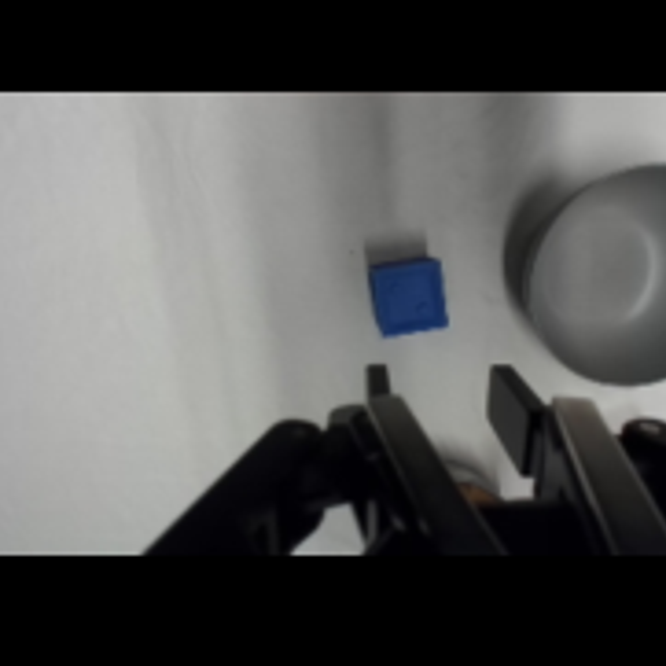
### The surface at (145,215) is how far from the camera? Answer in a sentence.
In this image, the depth of the surface at (145,215) is roughly 40.1 cm.

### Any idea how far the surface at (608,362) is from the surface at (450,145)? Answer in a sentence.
Going straight from the surface at (608,362) to the surface at (450,145) covers 24.2 cm.

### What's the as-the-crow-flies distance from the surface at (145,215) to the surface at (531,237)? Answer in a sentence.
Going straight from the surface at (145,215) to the surface at (531,237) covers 34.7 cm.

